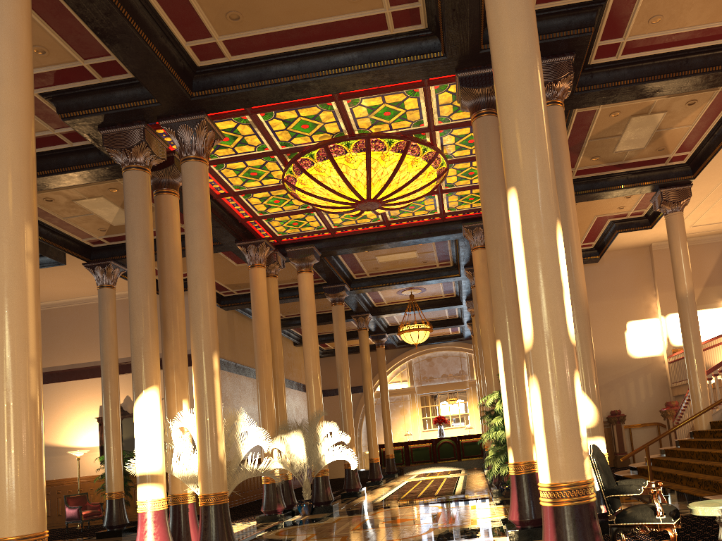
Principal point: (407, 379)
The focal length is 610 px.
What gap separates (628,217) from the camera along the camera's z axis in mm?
14933

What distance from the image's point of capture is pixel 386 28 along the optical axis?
729 cm

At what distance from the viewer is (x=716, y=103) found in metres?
9.88

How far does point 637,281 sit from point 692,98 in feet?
29.0

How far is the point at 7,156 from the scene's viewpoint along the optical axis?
4645mm

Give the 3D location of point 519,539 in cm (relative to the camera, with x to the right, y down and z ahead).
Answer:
(132, 188, 718)

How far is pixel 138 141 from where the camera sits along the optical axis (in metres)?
8.15

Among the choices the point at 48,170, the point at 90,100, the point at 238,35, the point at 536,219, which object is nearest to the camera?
the point at 536,219

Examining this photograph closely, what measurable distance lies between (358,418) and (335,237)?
1632cm

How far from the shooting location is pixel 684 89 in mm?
8774

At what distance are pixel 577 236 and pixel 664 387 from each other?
11572mm

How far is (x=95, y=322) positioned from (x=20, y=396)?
46.2ft

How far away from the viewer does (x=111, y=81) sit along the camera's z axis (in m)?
7.70

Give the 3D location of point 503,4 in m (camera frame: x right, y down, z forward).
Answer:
(0.63, -2.66, 4.34)

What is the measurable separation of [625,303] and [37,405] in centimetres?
1640

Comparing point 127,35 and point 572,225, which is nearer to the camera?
point 127,35

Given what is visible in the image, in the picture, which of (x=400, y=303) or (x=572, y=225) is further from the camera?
(x=400, y=303)

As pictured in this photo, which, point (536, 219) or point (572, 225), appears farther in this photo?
point (572, 225)

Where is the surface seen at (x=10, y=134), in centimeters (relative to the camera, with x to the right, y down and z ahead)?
(-307, -187, 468)

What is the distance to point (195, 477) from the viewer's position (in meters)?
8.40

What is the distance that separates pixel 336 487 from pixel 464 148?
14552 mm

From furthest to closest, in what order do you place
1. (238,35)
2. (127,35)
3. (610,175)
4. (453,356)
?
(453,356)
(610,175)
(238,35)
(127,35)

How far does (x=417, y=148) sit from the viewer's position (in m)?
9.98
